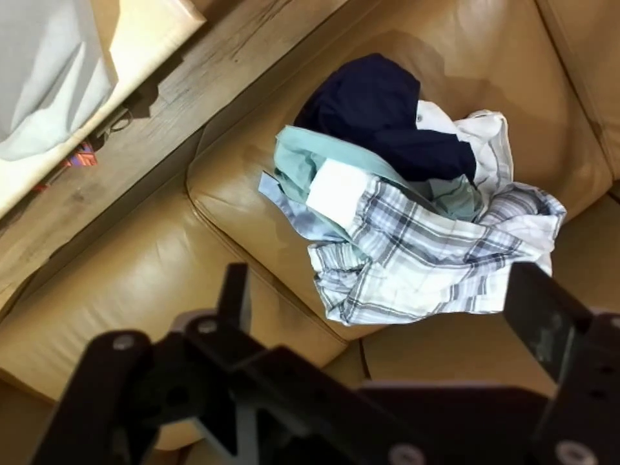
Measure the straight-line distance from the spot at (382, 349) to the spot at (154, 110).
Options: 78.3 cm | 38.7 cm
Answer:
78.3 cm
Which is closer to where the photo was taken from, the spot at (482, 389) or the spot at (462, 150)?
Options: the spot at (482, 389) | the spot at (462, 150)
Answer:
the spot at (482, 389)
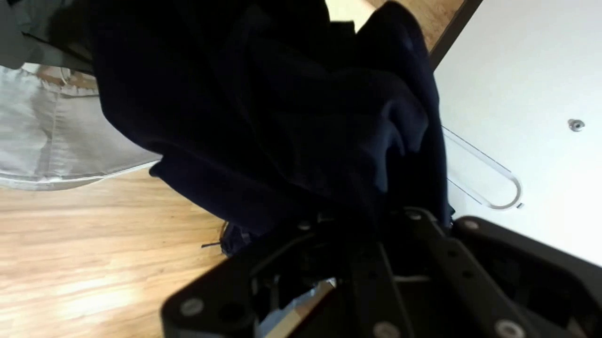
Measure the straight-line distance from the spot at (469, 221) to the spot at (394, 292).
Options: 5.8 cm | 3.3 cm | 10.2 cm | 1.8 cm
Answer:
5.8 cm
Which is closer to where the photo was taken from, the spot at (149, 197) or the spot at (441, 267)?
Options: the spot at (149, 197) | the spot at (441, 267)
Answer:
the spot at (441, 267)
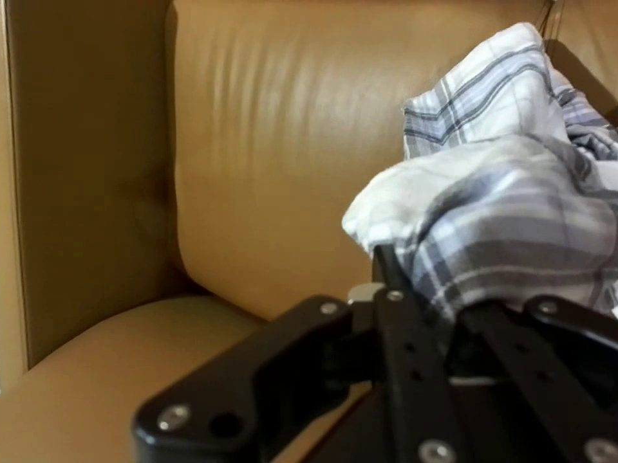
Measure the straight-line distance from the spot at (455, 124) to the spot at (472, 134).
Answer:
2.1 cm
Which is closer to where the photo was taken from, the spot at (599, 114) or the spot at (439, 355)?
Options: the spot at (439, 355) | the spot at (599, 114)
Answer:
the spot at (439, 355)
